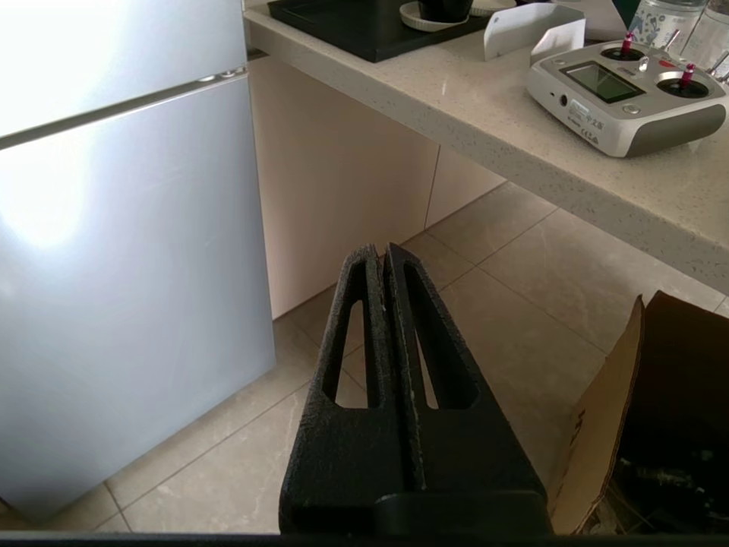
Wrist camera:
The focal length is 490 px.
Prompt: Roughly how far is the spot at pixel column 190, row 87 from the spot at pixel column 51, row 251 in the actual scene? Report lengths in inches.
Response: Approx. 12.3 inches.

Prompt: Camera distance of the spot at pixel column 544, row 388? Report lengths in inches.
Response: Approx. 54.7 inches.

Prompt: Need depth of the spot at pixel column 492, row 210 from the camera. Report lengths in inches.
Response: Approx. 76.3 inches.

Prompt: whether the spot at pixel column 456, row 269 is farther from the viewer than the spot at pixel column 87, row 247
Answer yes or no.
Response: Yes.

Prompt: How far from the camera would you say the spot at pixel column 40, row 382 is? Report lengths in inches.
Response: Approx. 30.8 inches.

